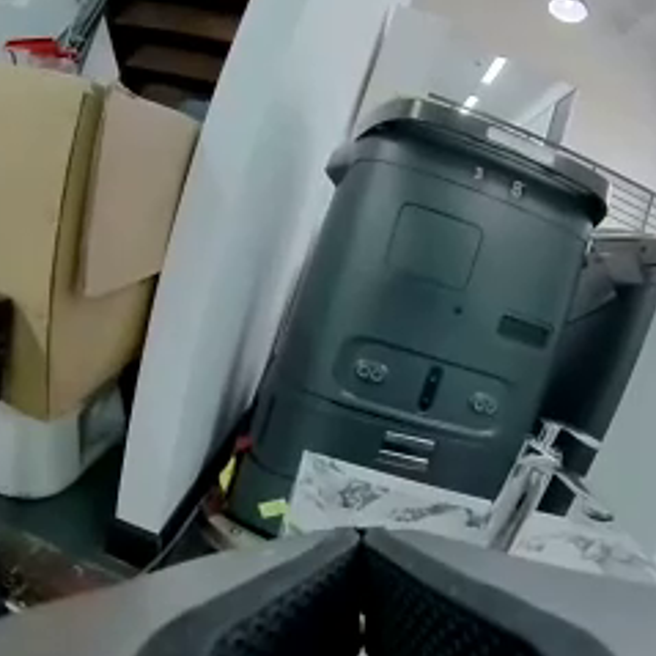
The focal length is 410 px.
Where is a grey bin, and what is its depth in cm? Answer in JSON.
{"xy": [457, 308], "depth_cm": 73.9}
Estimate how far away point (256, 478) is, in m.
0.815
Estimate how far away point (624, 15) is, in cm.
373.6
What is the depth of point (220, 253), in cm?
65.7
